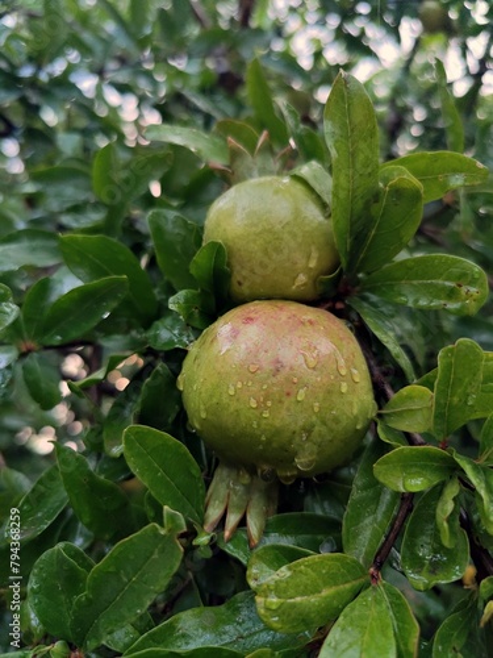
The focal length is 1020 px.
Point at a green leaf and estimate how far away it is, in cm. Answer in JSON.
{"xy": [352, 163], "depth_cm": 31.8}
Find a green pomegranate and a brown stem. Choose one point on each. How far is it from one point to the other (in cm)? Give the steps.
Green pomegranate: at (276, 398), depth ≈ 29.8 cm
Brown stem: at (391, 536), depth ≈ 29.7 cm
Difference in the image plane ≈ 5.2 cm
Depth difference = 29.8 - 29.7 = 0.1 cm
Straight-line distance = √(difference in the image plane² + depth difference²) = √(5.2² + 0.1²) = 5.2 cm
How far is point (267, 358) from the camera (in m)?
0.302
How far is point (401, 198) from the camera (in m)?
0.322
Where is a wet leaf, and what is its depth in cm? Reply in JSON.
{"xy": [309, 591], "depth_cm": 27.4}
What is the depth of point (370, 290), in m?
0.345
